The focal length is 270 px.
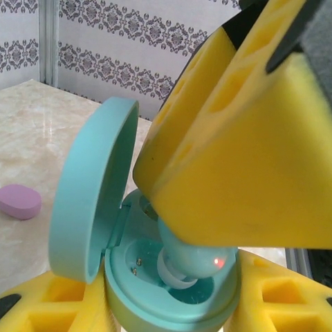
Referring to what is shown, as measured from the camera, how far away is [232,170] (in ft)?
0.15

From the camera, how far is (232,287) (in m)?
0.08

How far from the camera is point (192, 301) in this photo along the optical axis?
74 mm

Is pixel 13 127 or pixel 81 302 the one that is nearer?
pixel 81 302

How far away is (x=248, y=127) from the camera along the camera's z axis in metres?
0.04

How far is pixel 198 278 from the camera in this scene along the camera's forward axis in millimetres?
77

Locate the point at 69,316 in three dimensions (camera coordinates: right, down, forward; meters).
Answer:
(-0.022, 0.035, 0.063)

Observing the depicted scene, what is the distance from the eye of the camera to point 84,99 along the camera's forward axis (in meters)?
0.74

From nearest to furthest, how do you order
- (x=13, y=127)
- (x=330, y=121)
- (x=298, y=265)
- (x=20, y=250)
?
1. (x=330, y=121)
2. (x=20, y=250)
3. (x=298, y=265)
4. (x=13, y=127)

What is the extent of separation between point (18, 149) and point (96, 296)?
0.50 metres

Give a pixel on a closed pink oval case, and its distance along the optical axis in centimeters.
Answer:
[19,201], 36.5 centimeters

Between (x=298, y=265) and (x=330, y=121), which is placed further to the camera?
(x=298, y=265)

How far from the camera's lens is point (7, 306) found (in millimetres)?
64

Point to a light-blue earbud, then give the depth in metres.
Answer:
(195, 263), 0.068 metres

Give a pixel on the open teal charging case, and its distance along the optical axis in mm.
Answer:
(86, 208), 60 mm

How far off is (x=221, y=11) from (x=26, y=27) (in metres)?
0.49

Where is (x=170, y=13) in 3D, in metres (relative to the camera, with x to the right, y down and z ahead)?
(0.010, -0.372, 0.662)

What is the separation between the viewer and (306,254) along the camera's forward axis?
1.445 ft

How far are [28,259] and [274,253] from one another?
35.4 cm
